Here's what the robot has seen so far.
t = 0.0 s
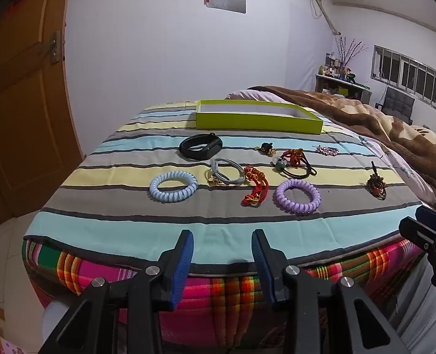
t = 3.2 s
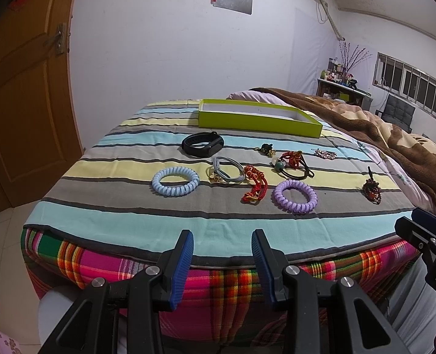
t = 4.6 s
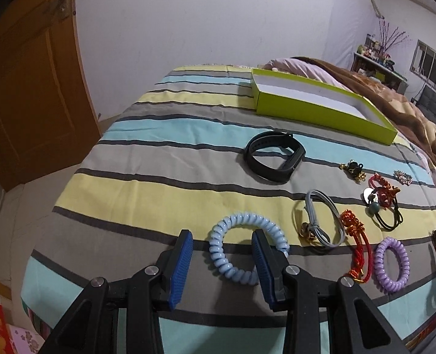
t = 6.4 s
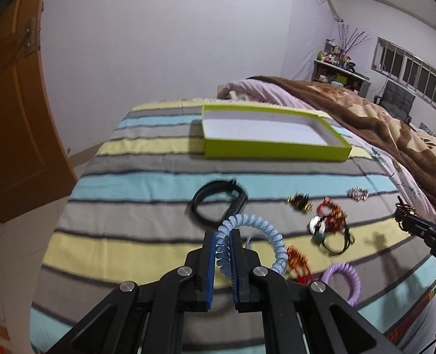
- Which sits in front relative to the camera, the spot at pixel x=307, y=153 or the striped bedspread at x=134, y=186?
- the striped bedspread at x=134, y=186
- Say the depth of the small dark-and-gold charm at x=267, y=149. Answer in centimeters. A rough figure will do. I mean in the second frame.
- 29 cm
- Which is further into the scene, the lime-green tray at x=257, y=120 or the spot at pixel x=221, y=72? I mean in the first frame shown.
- the spot at pixel x=221, y=72
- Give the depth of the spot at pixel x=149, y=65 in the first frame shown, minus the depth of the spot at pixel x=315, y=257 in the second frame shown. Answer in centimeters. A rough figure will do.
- 98 cm
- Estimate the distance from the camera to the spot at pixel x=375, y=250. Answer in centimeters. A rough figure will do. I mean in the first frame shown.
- 12 cm
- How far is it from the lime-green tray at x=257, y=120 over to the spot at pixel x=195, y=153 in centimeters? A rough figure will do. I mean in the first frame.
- 17 cm
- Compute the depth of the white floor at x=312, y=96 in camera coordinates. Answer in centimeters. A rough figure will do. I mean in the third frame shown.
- 33 cm
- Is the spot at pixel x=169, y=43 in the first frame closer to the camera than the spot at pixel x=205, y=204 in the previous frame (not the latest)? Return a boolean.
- false
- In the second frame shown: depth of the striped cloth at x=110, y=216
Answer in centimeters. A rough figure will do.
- 16 cm
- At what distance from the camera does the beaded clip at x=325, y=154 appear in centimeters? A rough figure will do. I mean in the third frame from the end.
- 31 cm
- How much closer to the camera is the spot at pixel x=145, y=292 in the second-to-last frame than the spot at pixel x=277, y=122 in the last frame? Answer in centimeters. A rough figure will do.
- 35 cm
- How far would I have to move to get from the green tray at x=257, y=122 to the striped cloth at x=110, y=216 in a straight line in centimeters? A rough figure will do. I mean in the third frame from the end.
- 31 cm
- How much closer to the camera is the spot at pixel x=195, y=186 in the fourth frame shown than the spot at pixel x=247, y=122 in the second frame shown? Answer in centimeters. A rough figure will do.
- 13 cm
